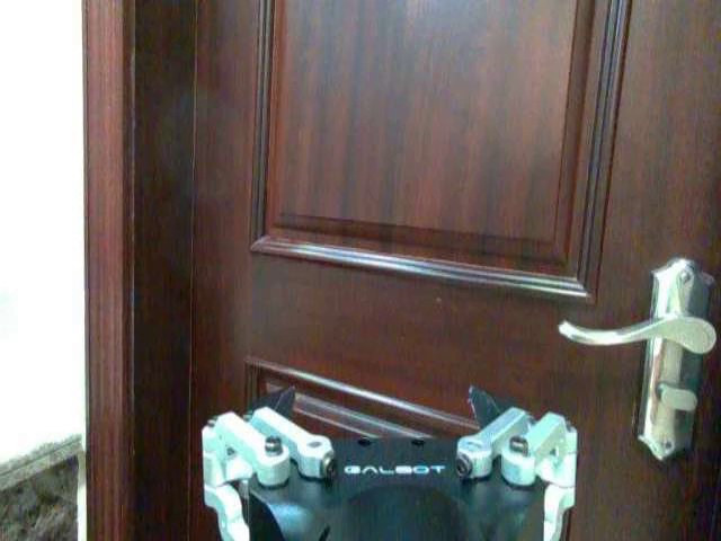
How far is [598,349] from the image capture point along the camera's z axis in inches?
15.44

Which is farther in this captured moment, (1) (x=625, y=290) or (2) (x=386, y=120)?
(2) (x=386, y=120)

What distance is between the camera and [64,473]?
542 millimetres

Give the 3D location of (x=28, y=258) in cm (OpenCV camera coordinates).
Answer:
(-56.0, -2.3, 60.5)

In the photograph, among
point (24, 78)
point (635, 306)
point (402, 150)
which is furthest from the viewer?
point (24, 78)

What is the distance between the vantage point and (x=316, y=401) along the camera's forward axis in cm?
53.0

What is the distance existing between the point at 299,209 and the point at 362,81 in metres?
0.16

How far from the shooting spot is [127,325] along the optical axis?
51.9 centimetres

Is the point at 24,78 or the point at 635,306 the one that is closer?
the point at 635,306

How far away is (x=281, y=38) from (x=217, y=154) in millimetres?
164

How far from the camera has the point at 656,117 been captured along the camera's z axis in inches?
14.29

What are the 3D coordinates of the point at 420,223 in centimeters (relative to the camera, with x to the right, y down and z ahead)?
(6.9, -5.0, 46.1)

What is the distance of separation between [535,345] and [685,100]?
22.7cm

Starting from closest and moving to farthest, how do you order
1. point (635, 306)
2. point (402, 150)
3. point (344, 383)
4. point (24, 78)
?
point (635, 306), point (402, 150), point (344, 383), point (24, 78)

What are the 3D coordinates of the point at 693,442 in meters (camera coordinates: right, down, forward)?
(0.322, 0.122, 0.361)

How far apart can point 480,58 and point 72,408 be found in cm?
68.2

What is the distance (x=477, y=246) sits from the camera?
0.44 meters

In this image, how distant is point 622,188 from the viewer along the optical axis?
37.7cm

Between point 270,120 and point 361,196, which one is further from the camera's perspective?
point 270,120

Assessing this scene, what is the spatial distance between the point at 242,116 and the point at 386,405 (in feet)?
1.25

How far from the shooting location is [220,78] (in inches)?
22.12

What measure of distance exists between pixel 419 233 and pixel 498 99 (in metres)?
0.15

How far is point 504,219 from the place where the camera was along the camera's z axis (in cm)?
42.3
